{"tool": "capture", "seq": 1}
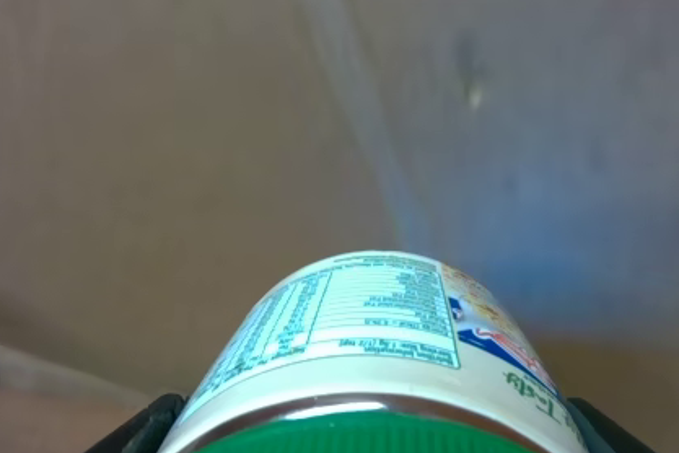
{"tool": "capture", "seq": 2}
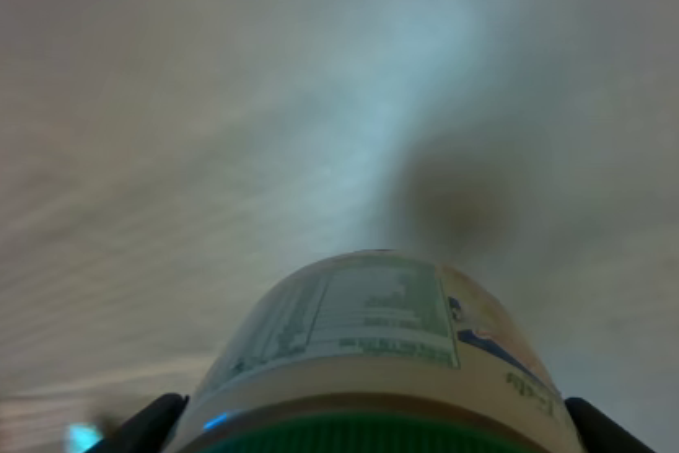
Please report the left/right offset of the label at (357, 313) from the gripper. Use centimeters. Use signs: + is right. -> -0.3
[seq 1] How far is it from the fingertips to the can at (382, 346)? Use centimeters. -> 2.6
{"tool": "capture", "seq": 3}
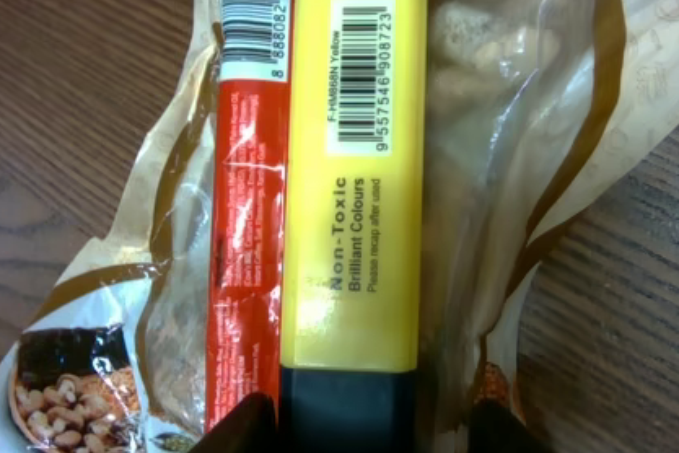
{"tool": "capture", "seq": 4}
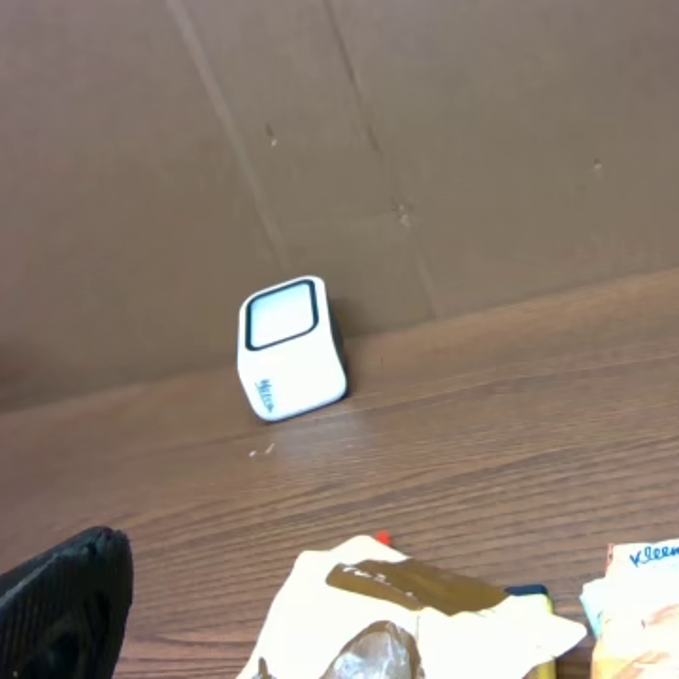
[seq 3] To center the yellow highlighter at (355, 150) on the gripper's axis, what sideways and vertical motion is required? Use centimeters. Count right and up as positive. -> -0.4, +4.6
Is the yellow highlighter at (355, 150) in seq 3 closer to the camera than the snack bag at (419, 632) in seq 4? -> Yes.
